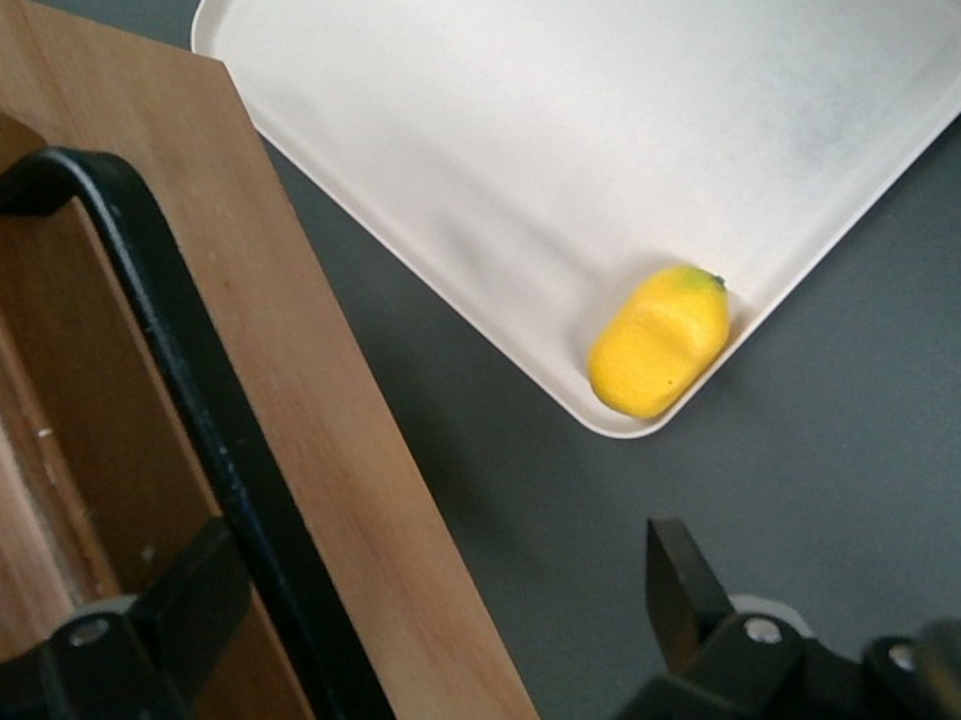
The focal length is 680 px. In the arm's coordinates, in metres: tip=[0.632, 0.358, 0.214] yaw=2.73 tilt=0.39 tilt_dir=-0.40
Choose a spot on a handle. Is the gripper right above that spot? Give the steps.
Handle: at (310, 622)
Spot straight below the gripper: (610, 357)
Offset right in the picture ≈ -0.010 m
Offset up in the picture ≈ -0.004 m
Picture right, in the arm's axes = (cos(yaw), sin(yaw)) = (cos(2.73), sin(2.73)) = (-0.916, 0.400)
Picture up, in the arm's axes = (-sin(yaw), cos(yaw)) = (-0.400, -0.916)
Move = offset right × picture right + offset up × picture up = -0.010 × (-0.916, 0.400) + (-0.004) × (-0.400, -0.916) = (0.011, 0.000) m
New position = tip + move = (0.632, 0.358) + (0.011, 0.000) = (0.643, 0.358) m
Distance to move = √(0.011² + 0.000²) = 0.011 m
Lined up (within 0.02 m)? 0.011 < 0.02, so yes
